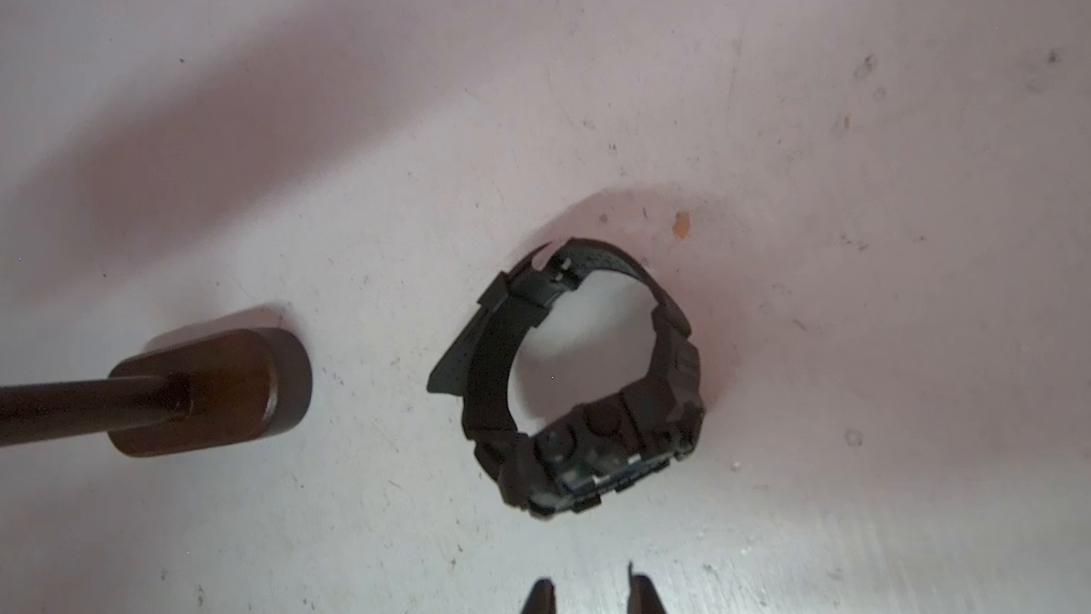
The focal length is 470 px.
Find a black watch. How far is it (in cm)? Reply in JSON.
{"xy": [620, 435], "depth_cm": 11.6}
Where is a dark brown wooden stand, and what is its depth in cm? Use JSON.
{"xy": [219, 389], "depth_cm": 20.8}
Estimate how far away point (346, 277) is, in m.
0.203
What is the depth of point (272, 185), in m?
0.218
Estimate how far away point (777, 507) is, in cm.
14.3
